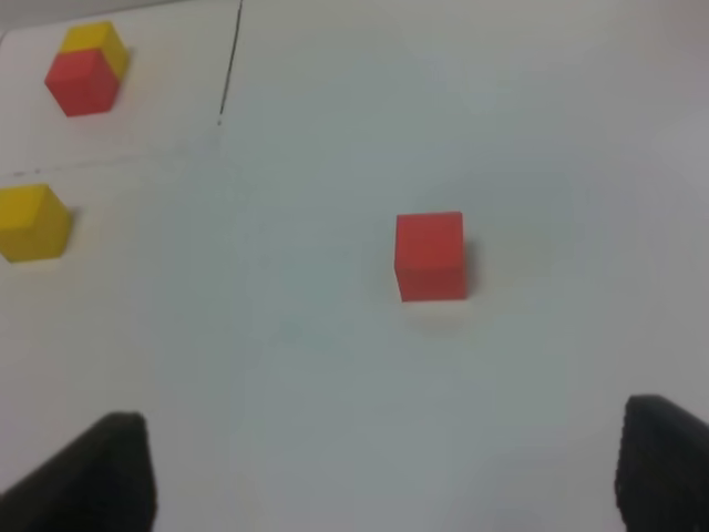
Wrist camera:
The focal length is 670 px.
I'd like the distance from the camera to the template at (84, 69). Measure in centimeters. 57.1 cm
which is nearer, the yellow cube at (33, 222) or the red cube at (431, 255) The red cube
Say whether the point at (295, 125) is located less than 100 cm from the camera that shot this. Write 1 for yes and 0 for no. 1
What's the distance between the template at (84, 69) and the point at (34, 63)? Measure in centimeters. 12.9 cm
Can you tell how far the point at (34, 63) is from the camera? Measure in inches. 26.1 in
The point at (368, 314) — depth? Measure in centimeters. 42.3 cm
